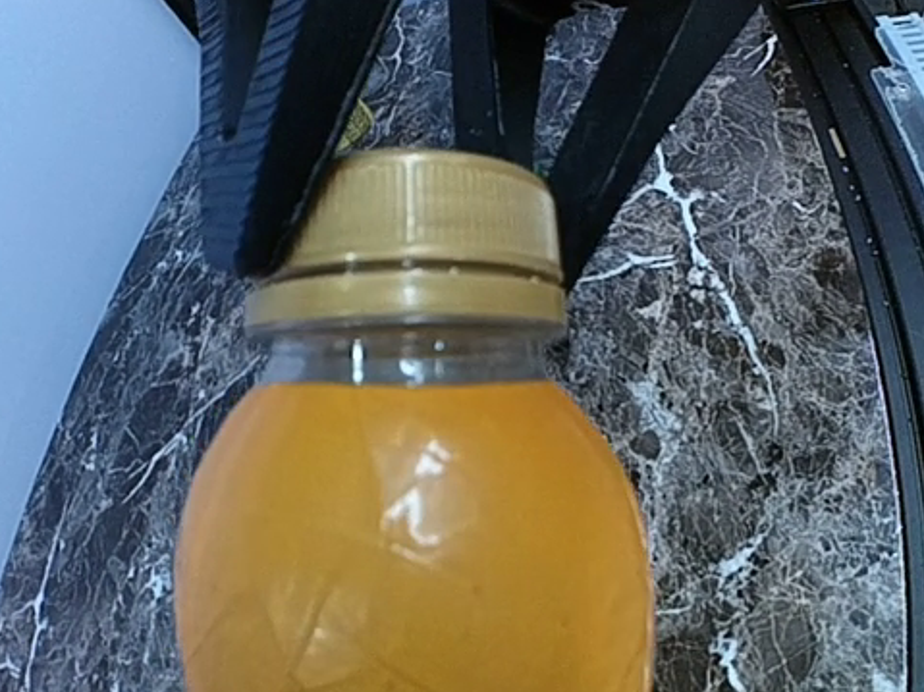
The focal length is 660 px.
Operator: how wide the cap is in centimetres? Round it.
Robot: roughly 2 cm
Operator: Check the length of the cap. (in centimetres) Round it.
Robot: roughly 3 cm
Operator: How much is the distance from the cap at pixel (415, 236) to the bottle at pixel (415, 594) in centimetres? Round it.
Robot: roughly 3 cm
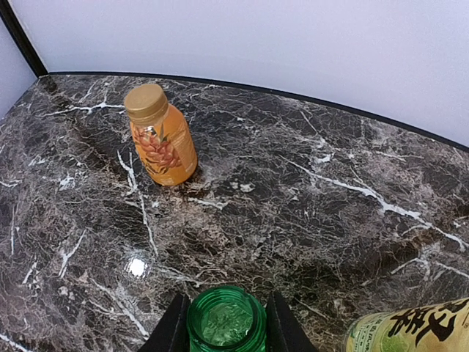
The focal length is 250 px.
Operator: how wide the orange bottle at pixel (165, 148) is in centimetres? Round it.
Robot: roughly 6 cm
Operator: How much is the distance from the cap at pixel (145, 103) to the green bottle at pixel (227, 318) in centimetres? Round it.
Robot: roughly 19 cm
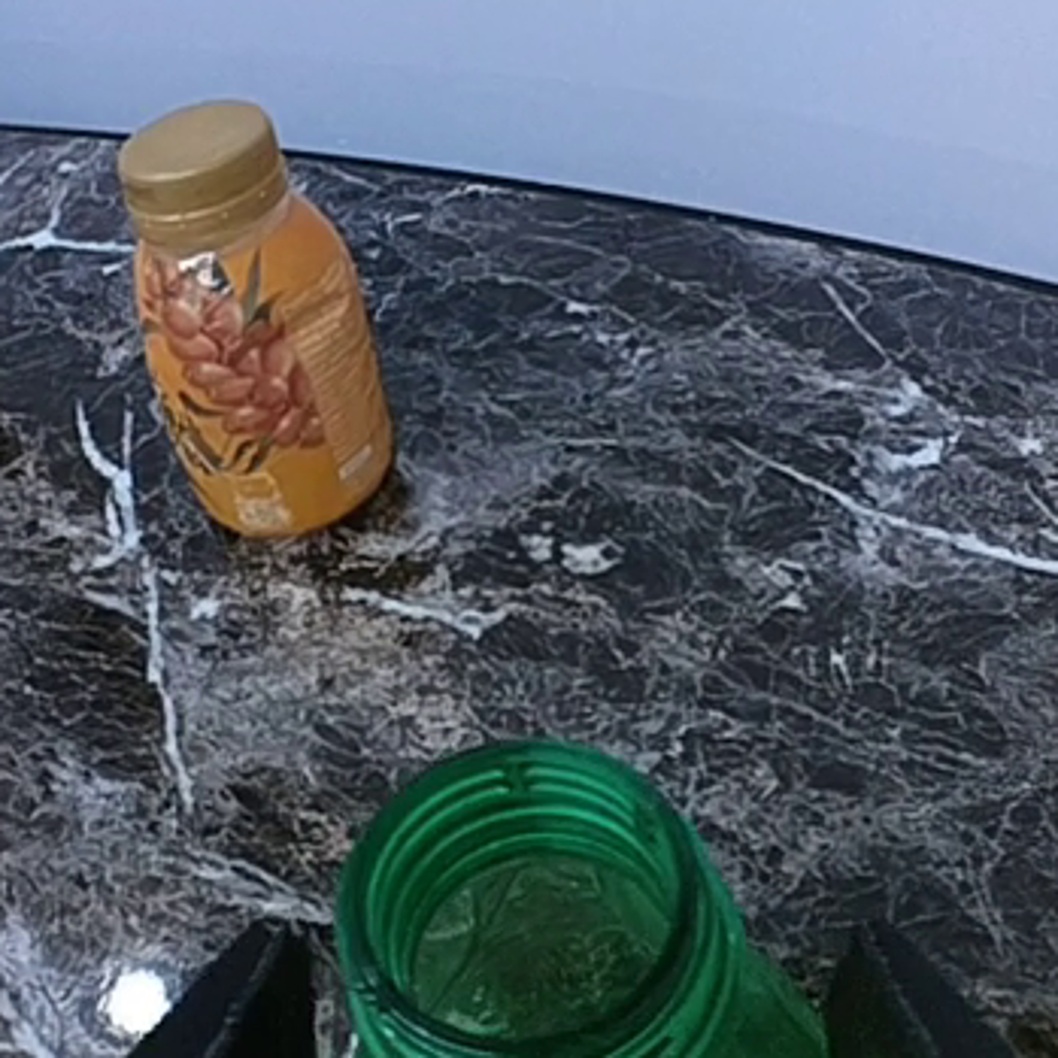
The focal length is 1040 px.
Operator: how wide the bottle at pixel (259, 353) is in centimetres? Round it.
Robot: roughly 6 cm
